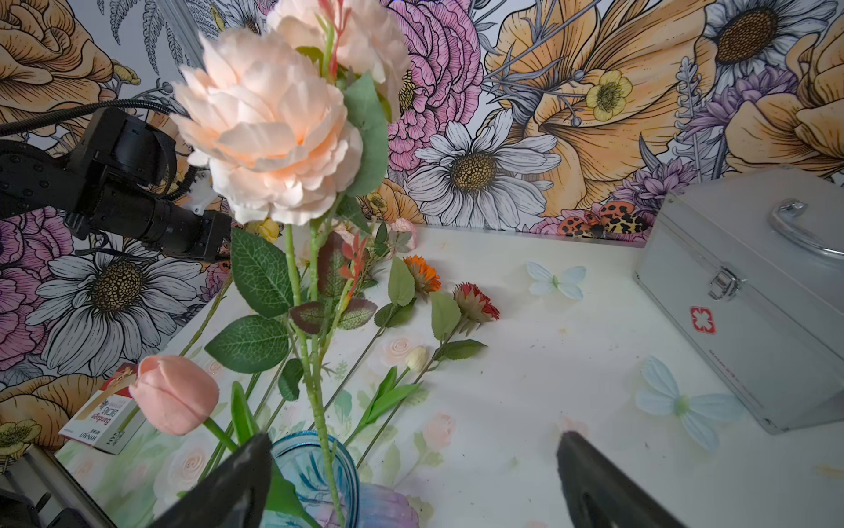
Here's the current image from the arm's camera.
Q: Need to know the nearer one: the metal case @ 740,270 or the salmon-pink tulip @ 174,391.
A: salmon-pink tulip
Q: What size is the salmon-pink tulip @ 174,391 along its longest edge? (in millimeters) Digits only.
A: 45
